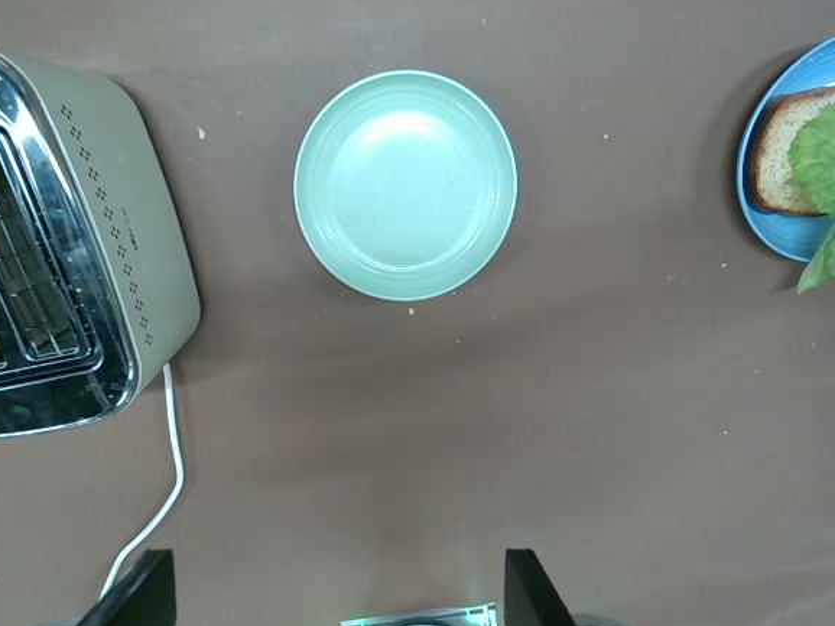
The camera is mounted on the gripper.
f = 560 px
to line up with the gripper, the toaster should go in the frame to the right.
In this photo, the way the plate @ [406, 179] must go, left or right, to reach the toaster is left.
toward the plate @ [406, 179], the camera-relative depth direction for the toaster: farther
